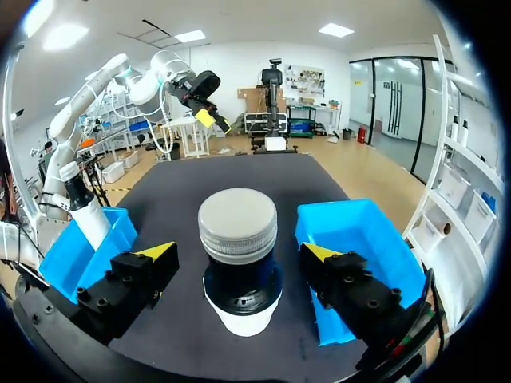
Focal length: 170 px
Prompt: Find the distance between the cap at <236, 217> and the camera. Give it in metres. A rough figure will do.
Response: 0.07 m

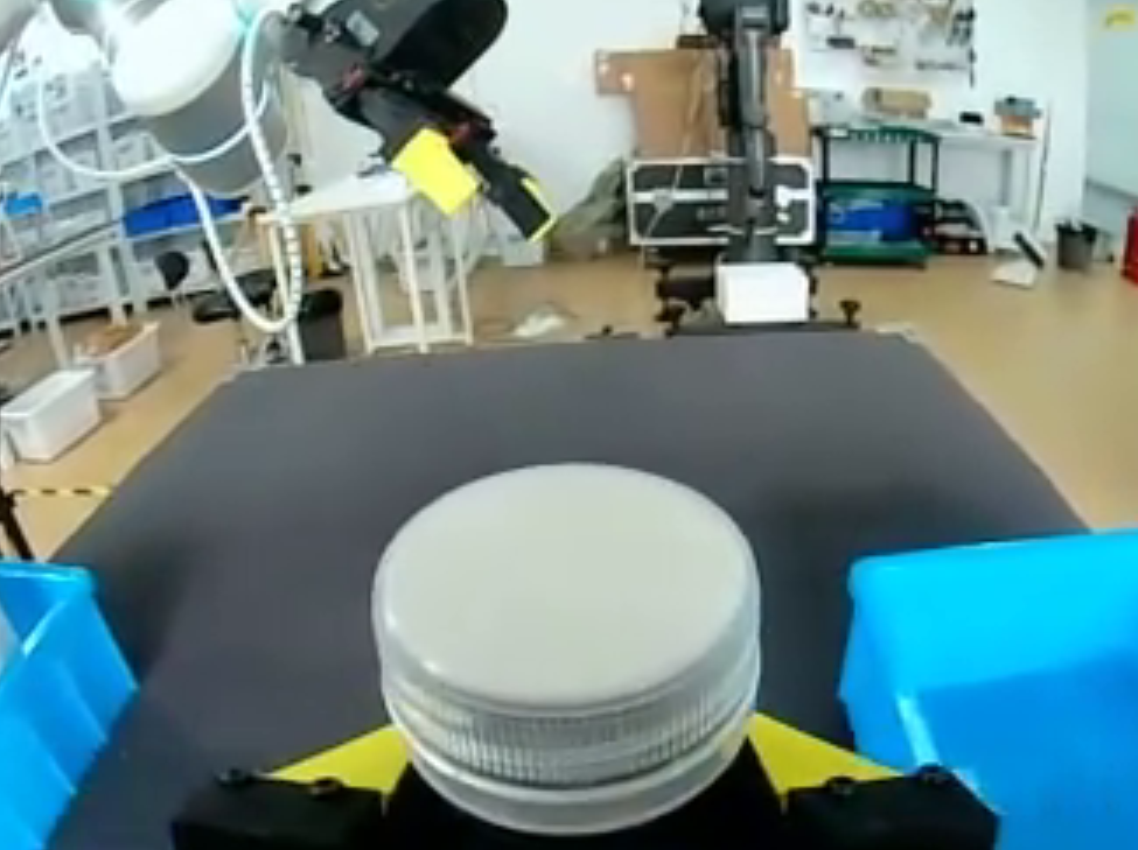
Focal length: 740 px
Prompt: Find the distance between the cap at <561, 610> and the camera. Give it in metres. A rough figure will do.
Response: 0.08 m

